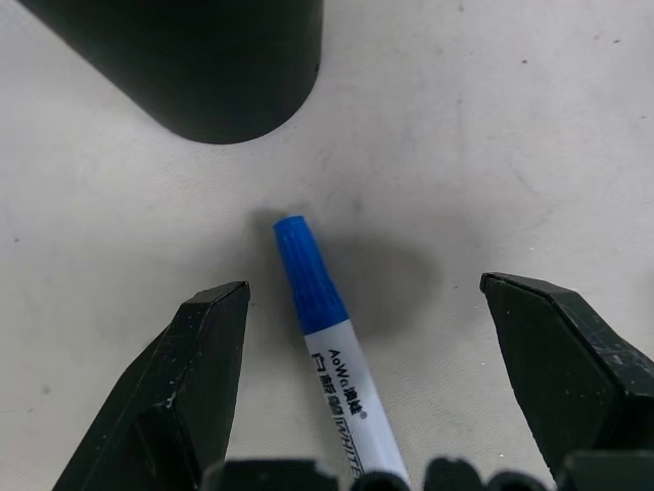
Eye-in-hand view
the blue-capped marker seen at <332, 343> distance from lens: 11.1 cm
depth at the surface at <252, 199>: 12.8 cm
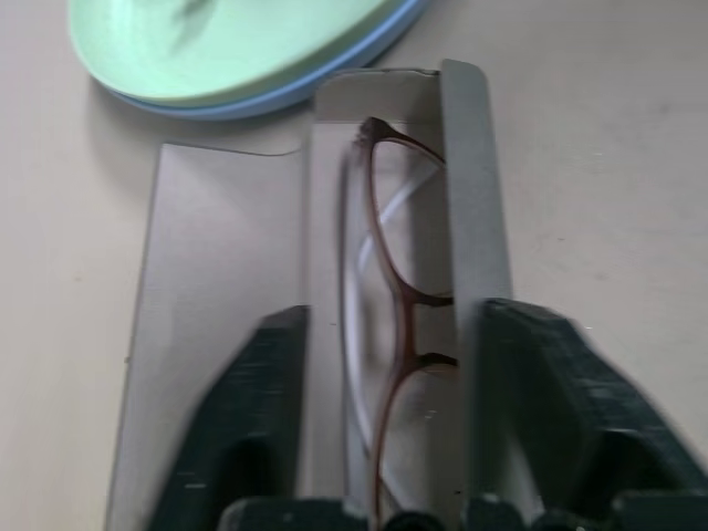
the plates seen at <237, 55> distance from lens: 18.0 cm
depth at the surface at <549, 85>: 14.9 cm
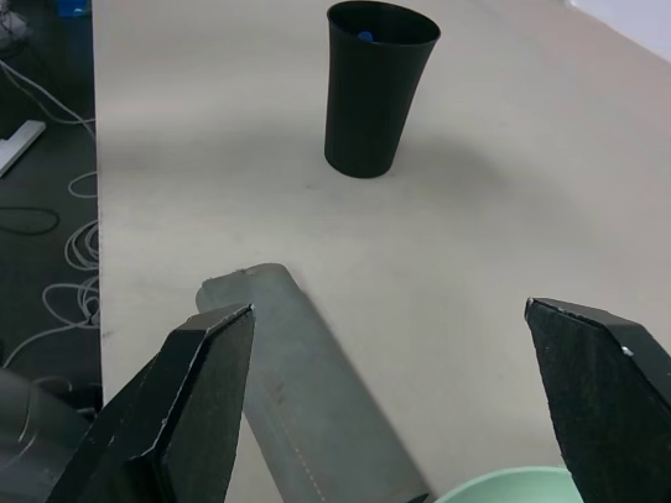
the surface at <271, 283> distance from lens: 29.2 cm
depth at the surface at <580, 382>: 8.2 cm
